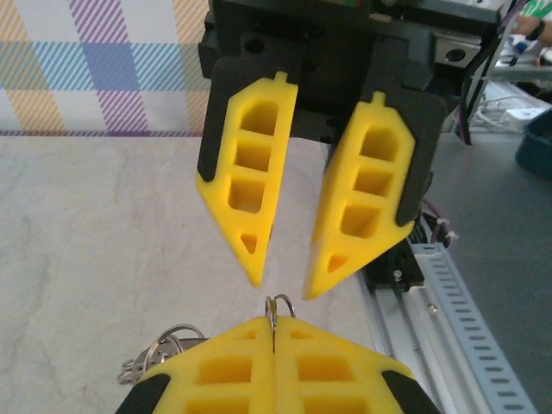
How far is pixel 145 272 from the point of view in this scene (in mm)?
411

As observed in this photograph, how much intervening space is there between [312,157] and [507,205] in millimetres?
320

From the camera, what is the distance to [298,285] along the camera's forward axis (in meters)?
0.40

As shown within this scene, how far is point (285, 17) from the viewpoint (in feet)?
0.33

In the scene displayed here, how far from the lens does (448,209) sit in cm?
51.2

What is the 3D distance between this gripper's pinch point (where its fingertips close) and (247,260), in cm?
2.2

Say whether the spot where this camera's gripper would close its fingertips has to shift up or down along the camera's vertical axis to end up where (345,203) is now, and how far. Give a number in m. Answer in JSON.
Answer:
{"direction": "up", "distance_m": 0.036}

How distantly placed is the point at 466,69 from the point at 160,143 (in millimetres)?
605

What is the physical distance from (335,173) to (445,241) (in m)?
0.42

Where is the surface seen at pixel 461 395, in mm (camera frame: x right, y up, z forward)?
(176, -174, 311)

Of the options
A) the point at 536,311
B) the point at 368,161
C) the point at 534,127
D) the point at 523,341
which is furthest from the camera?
the point at 534,127

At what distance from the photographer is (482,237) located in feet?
1.53

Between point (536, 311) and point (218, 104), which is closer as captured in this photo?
point (218, 104)

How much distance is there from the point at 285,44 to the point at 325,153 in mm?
539

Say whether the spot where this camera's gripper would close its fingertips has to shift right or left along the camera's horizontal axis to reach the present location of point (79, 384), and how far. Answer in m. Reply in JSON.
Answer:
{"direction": "left", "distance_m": 0.179}

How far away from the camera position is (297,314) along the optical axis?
374mm

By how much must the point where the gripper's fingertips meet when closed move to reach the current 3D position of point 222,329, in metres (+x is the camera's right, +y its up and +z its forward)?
(-0.053, -0.093, 0.264)

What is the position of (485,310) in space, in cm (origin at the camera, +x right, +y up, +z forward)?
(24.3, -11.7, 38.0)

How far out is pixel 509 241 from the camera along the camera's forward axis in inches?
18.18

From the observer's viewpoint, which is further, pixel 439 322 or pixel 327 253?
pixel 439 322

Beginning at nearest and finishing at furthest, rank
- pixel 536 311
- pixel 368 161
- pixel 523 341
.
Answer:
pixel 368 161 → pixel 523 341 → pixel 536 311

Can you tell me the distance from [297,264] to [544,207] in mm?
406

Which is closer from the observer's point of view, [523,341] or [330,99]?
[330,99]

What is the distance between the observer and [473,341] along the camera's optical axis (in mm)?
353

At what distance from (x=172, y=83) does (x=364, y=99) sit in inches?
25.00

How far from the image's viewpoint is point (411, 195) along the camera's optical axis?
0.322 feet

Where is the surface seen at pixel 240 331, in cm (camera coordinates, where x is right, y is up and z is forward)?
(-0.7, -2.9, 8.1)
